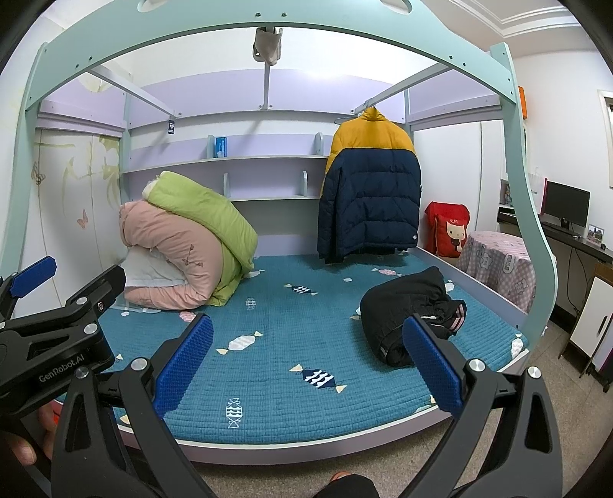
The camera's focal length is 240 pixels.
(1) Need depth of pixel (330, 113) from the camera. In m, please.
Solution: 2.2 m
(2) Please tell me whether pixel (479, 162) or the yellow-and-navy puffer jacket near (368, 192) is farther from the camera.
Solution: Pixel (479, 162)
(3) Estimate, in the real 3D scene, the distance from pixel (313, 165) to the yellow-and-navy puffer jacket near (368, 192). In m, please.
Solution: 0.7 m
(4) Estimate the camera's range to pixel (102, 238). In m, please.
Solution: 1.7 m
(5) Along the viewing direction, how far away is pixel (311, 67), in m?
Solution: 2.0 m
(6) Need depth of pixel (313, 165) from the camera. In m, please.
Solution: 2.4 m
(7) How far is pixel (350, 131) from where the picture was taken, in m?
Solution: 1.9 m
